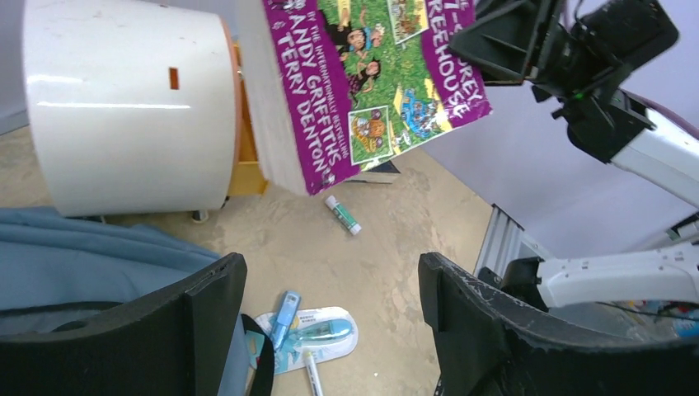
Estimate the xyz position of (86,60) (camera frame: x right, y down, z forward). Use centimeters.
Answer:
(-23.0, -12.1, 30.0)

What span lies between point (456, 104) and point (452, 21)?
0.215 feet

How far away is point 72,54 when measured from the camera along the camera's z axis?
0.296 metres

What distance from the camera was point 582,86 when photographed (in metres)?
0.367

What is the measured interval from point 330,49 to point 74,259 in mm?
359

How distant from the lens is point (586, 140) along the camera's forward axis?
38.7 centimetres

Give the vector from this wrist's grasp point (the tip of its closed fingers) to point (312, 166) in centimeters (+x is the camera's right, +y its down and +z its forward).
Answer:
(-1.9, -4.8, 8.1)

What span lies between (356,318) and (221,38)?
1.385ft

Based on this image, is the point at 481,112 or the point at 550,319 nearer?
the point at 550,319

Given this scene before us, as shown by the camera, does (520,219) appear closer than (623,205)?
No

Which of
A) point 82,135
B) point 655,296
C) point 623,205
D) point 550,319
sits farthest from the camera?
point 623,205

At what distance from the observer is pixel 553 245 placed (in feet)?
2.828

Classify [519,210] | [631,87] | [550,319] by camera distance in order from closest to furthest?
1. [550,319]
2. [631,87]
3. [519,210]

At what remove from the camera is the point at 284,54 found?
20.2 centimetres

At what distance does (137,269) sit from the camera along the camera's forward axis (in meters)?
0.395

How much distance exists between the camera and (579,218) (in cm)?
79.2

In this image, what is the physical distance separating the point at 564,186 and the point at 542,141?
0.381ft

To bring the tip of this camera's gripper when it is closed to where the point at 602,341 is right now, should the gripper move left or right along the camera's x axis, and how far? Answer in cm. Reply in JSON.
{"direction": "right", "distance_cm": 5.1}

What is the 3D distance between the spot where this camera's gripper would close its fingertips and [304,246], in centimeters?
44.1

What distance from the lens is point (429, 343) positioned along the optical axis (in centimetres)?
58.5

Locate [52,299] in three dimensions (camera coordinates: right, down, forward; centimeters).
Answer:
(-30.3, 9.8, 35.1)

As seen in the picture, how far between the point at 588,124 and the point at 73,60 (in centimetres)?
49.6

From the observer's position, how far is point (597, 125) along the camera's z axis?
1.226 ft

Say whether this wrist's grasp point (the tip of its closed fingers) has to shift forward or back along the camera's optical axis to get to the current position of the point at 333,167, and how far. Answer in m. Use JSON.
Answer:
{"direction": "forward", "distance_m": 0.091}

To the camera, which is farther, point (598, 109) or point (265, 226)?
point (265, 226)

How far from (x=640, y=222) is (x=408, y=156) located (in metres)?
0.507

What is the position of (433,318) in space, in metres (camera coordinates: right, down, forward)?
(0.029, 0.043, 0.131)
